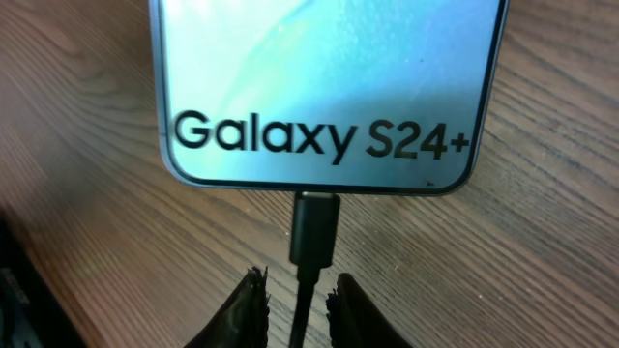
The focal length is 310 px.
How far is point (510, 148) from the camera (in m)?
0.157
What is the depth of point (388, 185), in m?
0.061
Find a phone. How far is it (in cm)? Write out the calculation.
Pixel: (323, 93)
Opposite edges: (158, 97), (488, 97)
Size in pixels = 488 - 158 = 330 px
Actual size ≈ 6.0 cm
Depth = focal length × actual size / size in pixels = 310 × 6.0 / 330 = 5.6 cm
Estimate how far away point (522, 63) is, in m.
0.156
